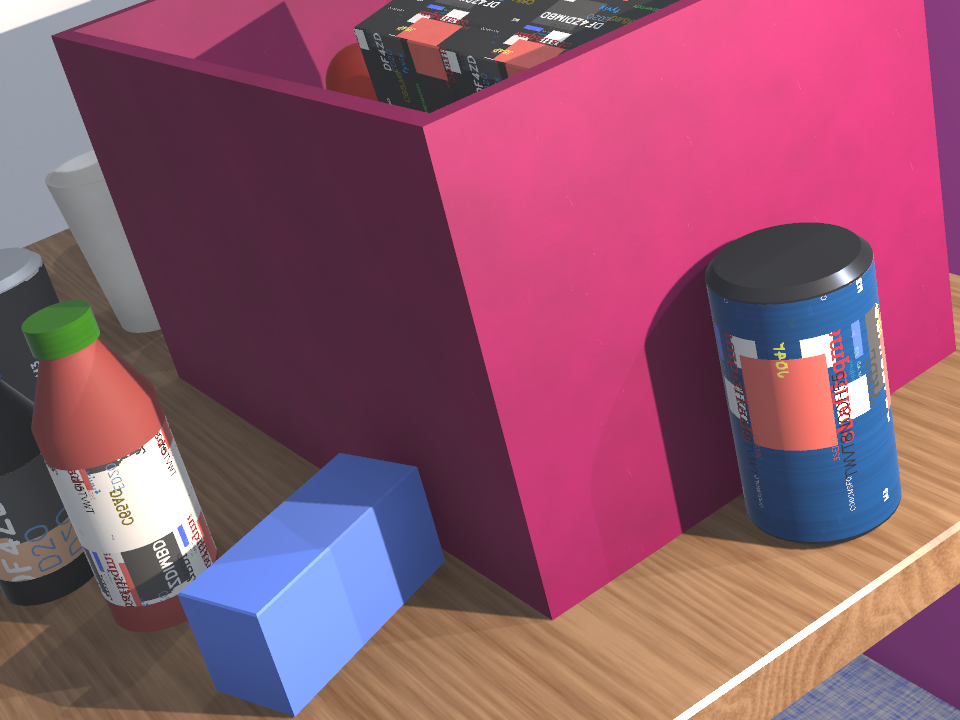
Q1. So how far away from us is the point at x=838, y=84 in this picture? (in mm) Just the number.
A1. 622

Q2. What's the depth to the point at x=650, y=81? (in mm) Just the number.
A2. 562

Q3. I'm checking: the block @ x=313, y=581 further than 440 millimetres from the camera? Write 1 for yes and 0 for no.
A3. 1

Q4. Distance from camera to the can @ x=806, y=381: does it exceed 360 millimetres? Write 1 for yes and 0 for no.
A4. 1

